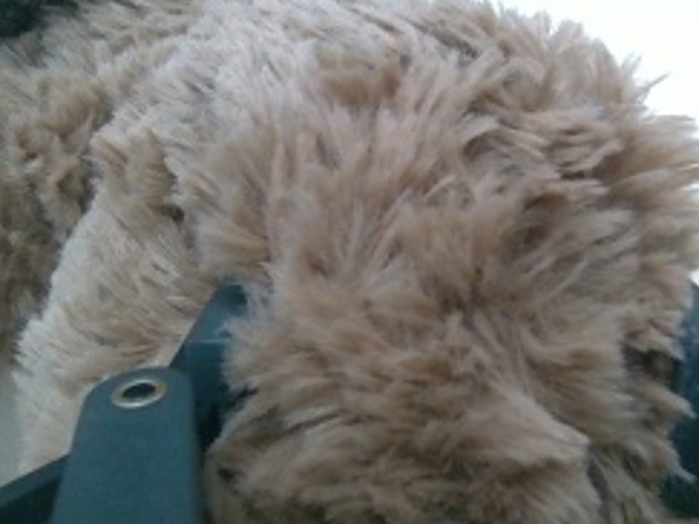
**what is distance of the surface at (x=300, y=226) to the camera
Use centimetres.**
7.8

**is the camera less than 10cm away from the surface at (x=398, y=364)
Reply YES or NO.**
YES

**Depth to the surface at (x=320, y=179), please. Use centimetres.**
7.9

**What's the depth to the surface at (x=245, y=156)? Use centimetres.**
8.3

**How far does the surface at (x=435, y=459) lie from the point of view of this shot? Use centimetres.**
7.4

